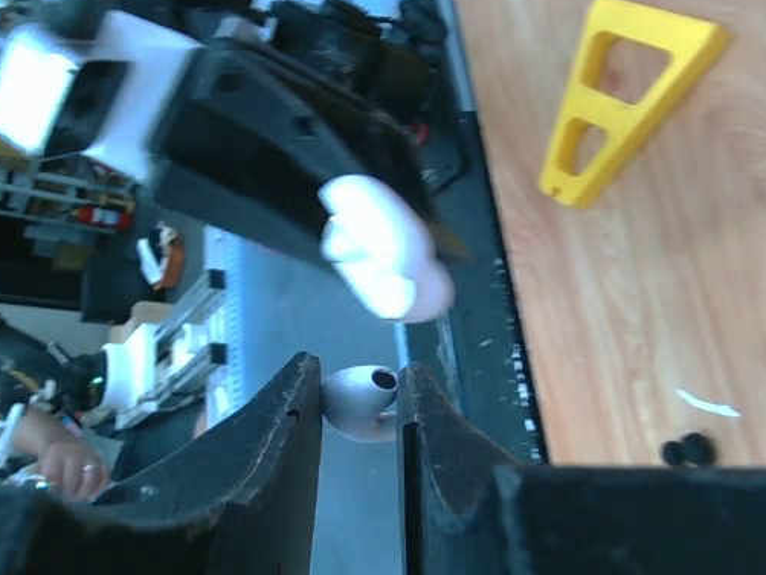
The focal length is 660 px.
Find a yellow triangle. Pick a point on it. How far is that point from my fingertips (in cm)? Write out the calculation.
Where the fingertips would meet: at (359, 370), depth ≈ 14.9 cm
Yellow triangle: at (690, 38), depth ≈ 35.6 cm
Forward = object depth - fingertip depth = 35.6 - 14.9 = 20.7 cm
Right of the fingertips ≈ 17.3 cm
Down from the fingertips ≈ -15.6 cm
Distance = √(forward² + right² + down²) = √(20.7² + 17.3² + (-15.6)²) = 31.2 cm
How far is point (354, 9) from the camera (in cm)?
48.6
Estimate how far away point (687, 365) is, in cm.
35.0
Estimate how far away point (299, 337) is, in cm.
72.4
